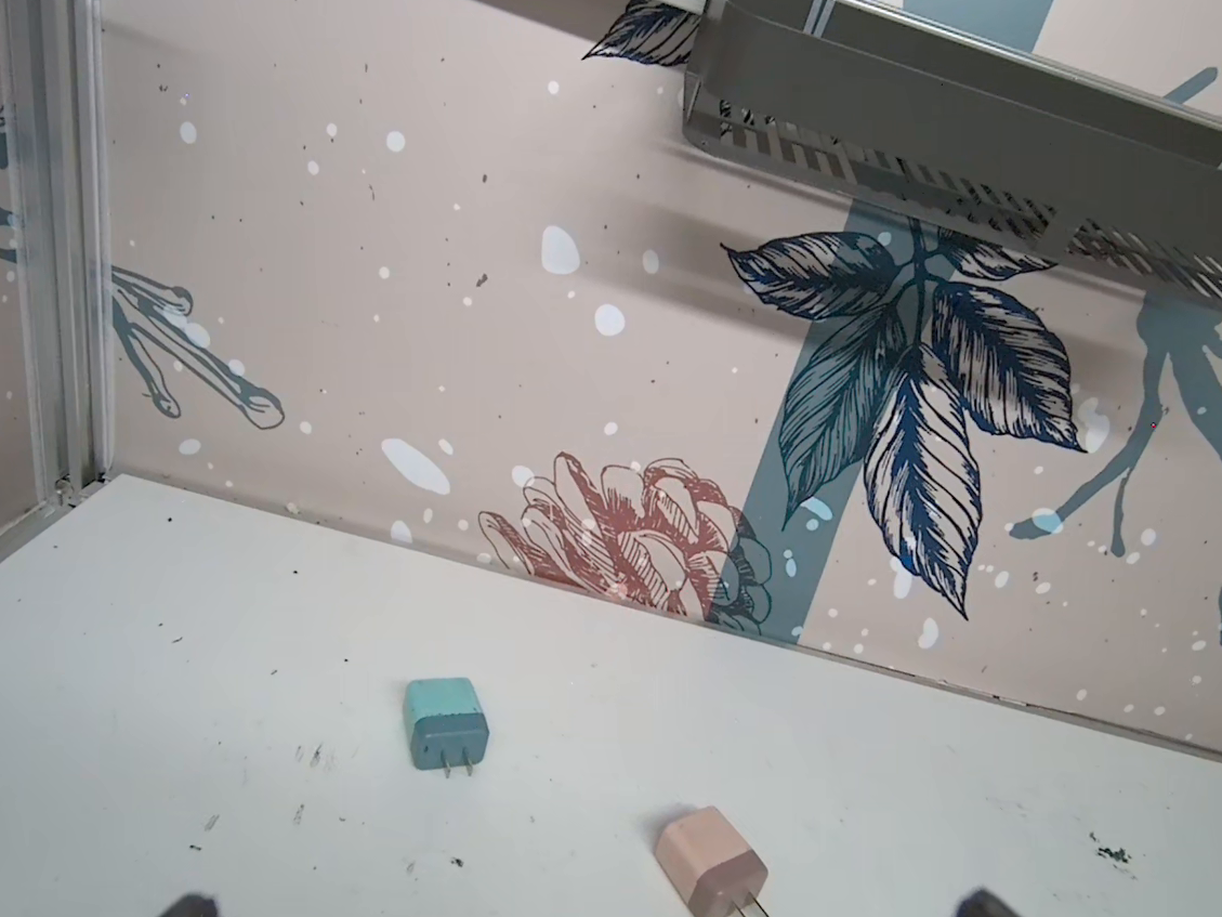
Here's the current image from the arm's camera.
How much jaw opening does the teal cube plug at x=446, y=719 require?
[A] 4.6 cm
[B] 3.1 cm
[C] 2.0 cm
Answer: A
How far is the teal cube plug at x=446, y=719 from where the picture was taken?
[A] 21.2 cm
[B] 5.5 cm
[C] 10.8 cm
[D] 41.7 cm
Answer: D
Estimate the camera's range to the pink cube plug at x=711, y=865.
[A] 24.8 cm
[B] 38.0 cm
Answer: B
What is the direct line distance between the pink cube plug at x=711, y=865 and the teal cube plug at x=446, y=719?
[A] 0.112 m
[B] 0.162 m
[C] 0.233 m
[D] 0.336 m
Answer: B
